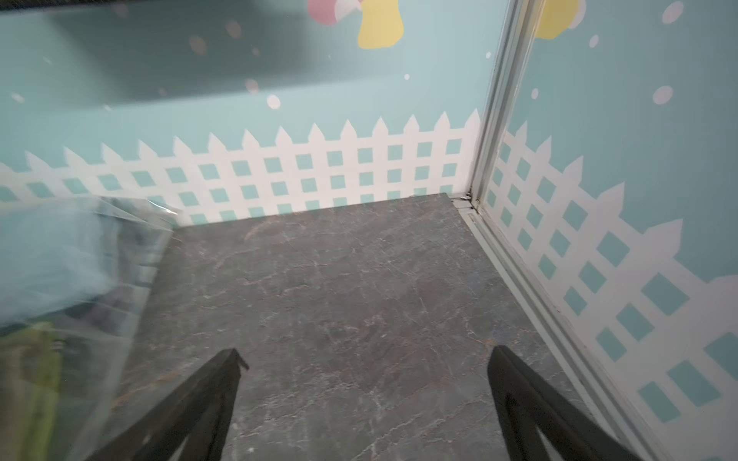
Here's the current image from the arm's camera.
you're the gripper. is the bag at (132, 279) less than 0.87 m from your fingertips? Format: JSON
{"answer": true}
